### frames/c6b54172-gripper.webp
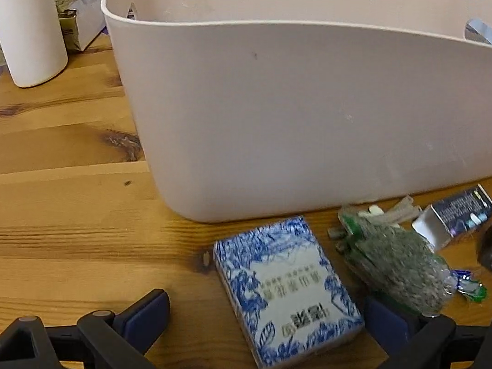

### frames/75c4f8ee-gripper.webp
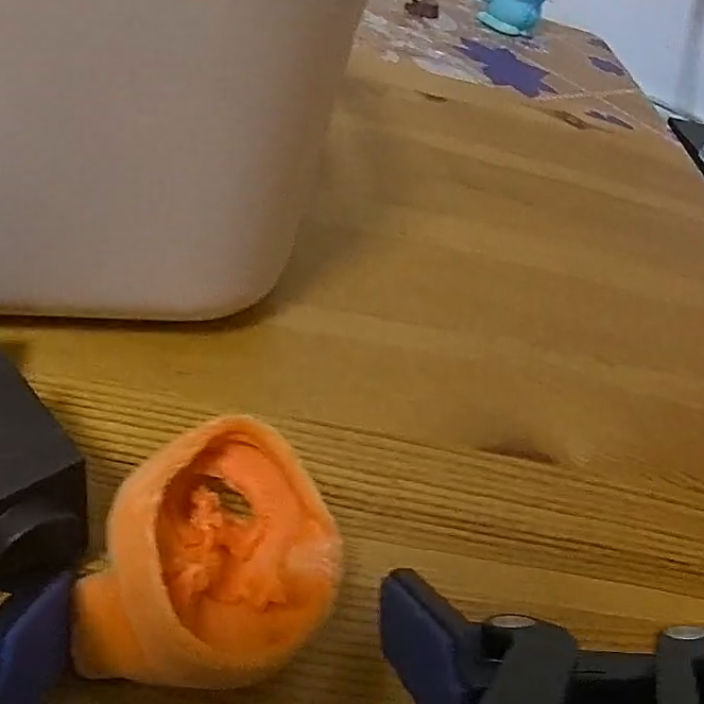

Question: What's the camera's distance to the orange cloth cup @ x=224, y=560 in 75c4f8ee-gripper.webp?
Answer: Roughly 0.134 m.

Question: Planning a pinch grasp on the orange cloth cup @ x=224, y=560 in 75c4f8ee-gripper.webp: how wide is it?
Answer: Roughly 0.043 m.

